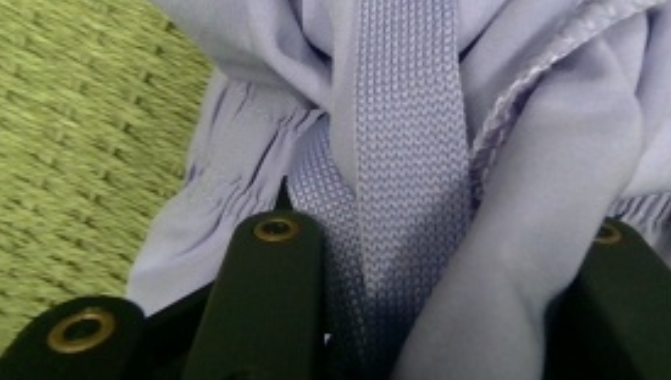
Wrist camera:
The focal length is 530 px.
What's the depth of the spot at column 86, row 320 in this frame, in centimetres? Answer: Its depth is about 6.4 centimetres.
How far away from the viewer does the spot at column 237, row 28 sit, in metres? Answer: Approximately 0.100 metres.
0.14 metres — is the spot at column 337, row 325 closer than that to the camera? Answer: yes
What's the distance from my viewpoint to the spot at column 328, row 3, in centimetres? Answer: Roughly 9.0 centimetres.
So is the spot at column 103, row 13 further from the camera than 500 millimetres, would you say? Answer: no
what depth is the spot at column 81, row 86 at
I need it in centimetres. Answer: 20.8 centimetres or so.
